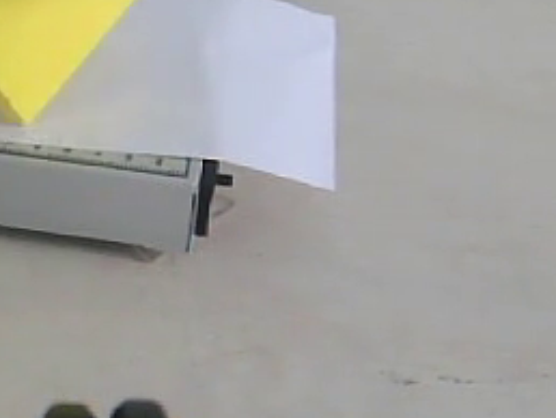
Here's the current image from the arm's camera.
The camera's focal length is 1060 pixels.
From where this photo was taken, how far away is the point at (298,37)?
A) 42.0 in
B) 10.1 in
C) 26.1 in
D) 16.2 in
D) 16.2 in
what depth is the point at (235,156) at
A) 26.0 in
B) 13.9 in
B) 13.9 in
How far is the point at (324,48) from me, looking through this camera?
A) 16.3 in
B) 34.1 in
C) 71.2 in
A) 16.3 in
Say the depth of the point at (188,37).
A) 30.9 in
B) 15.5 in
B) 15.5 in
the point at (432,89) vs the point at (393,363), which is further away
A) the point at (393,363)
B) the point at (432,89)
B) the point at (432,89)
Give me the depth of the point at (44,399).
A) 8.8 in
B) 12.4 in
B) 12.4 in
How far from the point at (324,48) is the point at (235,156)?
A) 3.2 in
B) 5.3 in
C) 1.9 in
A) 3.2 in
